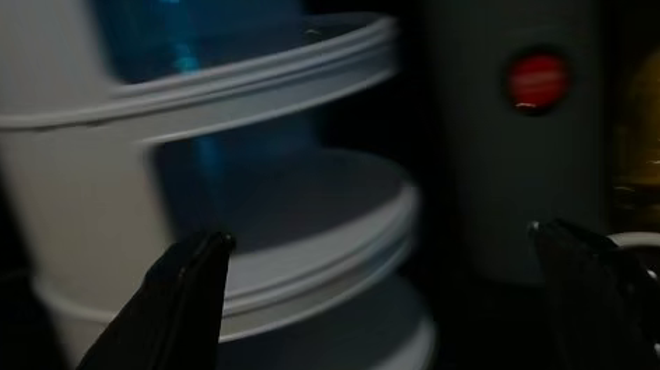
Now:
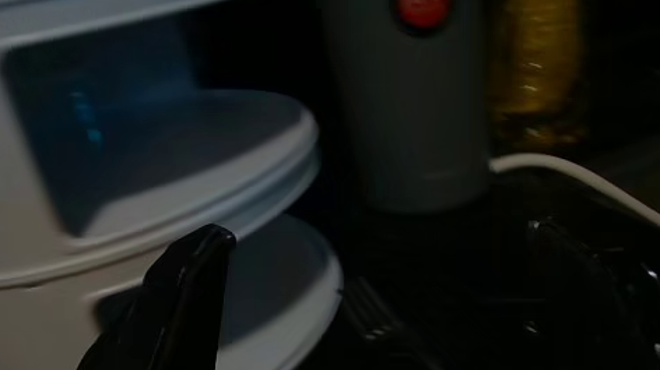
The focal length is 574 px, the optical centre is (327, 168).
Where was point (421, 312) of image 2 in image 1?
out of view
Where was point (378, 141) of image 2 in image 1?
[485, 210]
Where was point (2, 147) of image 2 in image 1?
[145, 218]
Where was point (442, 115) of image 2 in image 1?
[552, 190]
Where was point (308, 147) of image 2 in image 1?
[407, 221]
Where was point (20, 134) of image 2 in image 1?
[159, 209]
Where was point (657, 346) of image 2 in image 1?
on the gripper
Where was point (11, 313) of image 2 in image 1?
hidden
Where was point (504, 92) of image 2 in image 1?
[631, 163]
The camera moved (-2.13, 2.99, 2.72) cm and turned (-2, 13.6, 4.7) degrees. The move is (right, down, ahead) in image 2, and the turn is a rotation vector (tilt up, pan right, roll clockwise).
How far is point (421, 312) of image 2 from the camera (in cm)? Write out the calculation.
Same point in image 1: out of view, so can't triangulate
Estimated depth ≈ 33.5 cm
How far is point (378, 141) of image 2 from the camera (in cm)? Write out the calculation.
Same point in image 1: (485, 210)
Lens distortion: small
With the camera's turn undone = (485, 210) rotated by (2, -13.6, -4.7) degrees = (347, 182)
Shift in y = 182 − 141 = 41 px
Pixels from centre = 182 − 168 = 14 px
Depth = (focal length × move down − pixels from centre × move ahead) / shift = (574 × 2.99 − 14 × 2.72) / 41 = (1716.26 − 38.08) / 41 = 1678.18 / 41 = 40.9 cm
